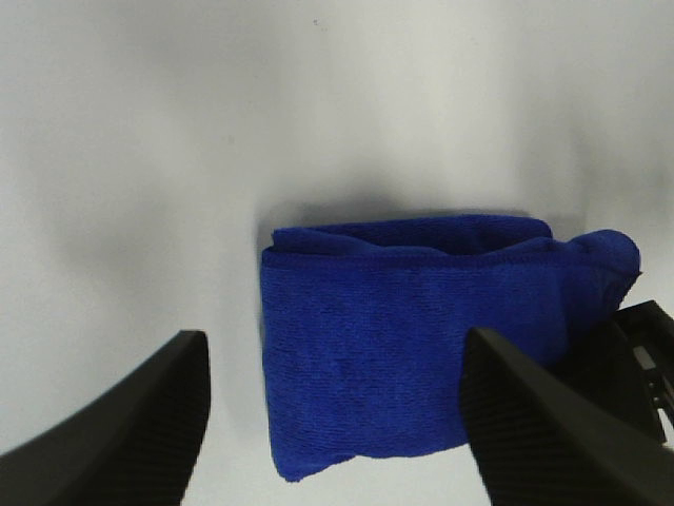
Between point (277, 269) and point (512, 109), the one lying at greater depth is point (512, 109).
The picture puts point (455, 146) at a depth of 267 mm.
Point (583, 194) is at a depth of 295 mm.
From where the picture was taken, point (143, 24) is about 217 mm away.
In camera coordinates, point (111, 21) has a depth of 213 mm.
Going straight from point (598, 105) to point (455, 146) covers 92 mm.
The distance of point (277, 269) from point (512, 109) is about 154 mm.
